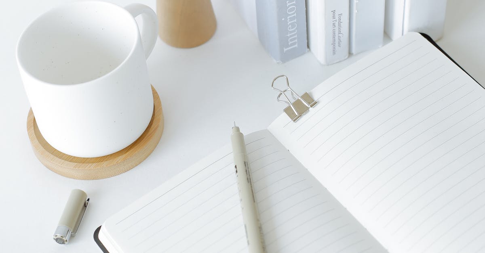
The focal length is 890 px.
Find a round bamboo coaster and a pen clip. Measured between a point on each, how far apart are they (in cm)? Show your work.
Round bamboo coaster: pixel (100, 162), depth ~ 63.7 cm
Pen clip: pixel (80, 217), depth ~ 62.5 cm
Offset in the image plane ~ 4.0 cm
Depth offset = 63.7 - 62.5 = 1.2 cm
Total distance = sqrt(offset in the image plane**2 + depth offset**2) = sqrt(4.0**2 + 1.2**2) = 4.2 cm
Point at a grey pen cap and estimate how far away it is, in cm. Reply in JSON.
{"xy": [71, 216], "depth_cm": 61.6}
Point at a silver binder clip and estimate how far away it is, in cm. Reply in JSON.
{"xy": [296, 103], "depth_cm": 62.0}
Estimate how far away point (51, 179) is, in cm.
65.3
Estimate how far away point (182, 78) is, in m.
0.713
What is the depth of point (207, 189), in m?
0.593
